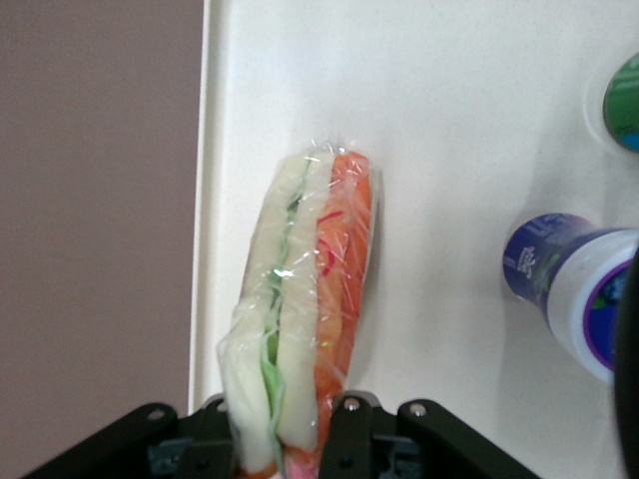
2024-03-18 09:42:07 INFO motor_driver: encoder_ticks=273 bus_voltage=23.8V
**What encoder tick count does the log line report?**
273 ticks

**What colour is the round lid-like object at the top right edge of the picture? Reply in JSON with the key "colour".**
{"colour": "green"}

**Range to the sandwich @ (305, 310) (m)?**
Roughly 0.13 m

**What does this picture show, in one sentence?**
A black gripper reaches toward a plastic-wrapped sandwich lying on a white surface, with a blue and white container and part of a green lid to the right.

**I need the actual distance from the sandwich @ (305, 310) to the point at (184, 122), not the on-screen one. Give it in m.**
Roughly 0.15 m

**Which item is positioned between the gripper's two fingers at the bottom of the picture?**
A wrapped sandwich

